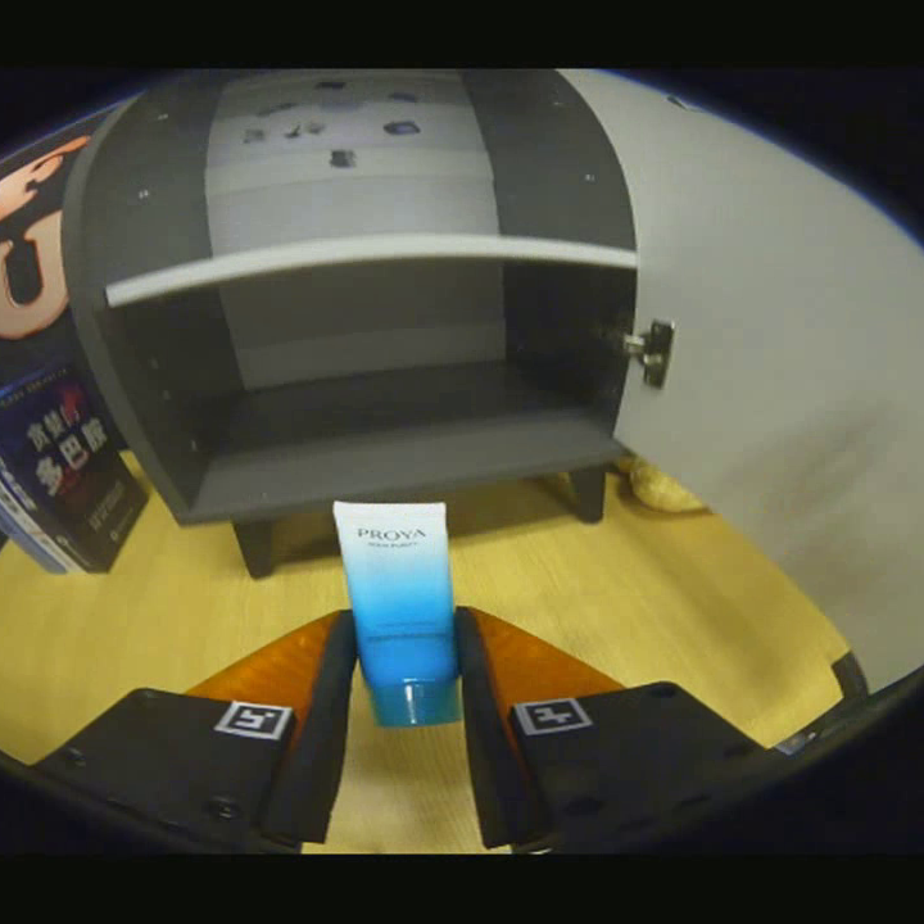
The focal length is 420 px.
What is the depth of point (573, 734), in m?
0.066
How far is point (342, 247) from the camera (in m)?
0.257
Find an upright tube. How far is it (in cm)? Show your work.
Location: (398, 605)
Edges: (354, 617), (454, 607)
Span in pixels = sqrt((454 - 354)**2 + (617 - 607)**2) = 100 px
Actual span ~ 3.6 cm
Depth = focal length * actual span / span in pixels = 420 * 3.6 / 100 = 15.1 cm
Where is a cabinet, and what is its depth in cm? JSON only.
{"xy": [368, 425], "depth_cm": 50.0}
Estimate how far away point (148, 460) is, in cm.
30.2
